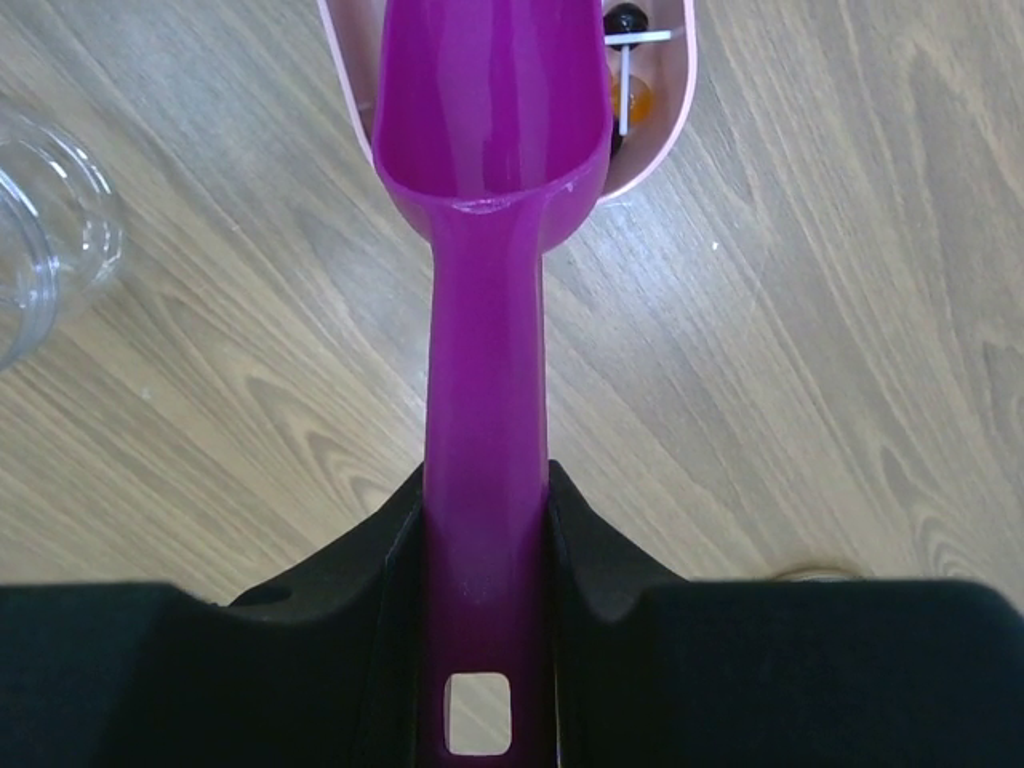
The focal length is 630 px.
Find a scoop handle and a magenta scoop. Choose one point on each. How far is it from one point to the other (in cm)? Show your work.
Scoop handle: at (485, 468), depth ≈ 10.9 cm
Magenta scoop: at (492, 128), depth ≈ 13.7 cm
Gap across the image ≈ 7.0 cm
Depth gap = 13.7 − 10.9 = 2.8 cm
Distance = √(gap across the image² + depth gap²) = √(7.0² + 2.8²) = 7.5 cm
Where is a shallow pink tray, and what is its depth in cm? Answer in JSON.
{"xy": [669, 60], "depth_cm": 20.3}
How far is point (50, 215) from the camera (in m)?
0.230
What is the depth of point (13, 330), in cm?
25.1
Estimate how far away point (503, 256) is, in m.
0.123
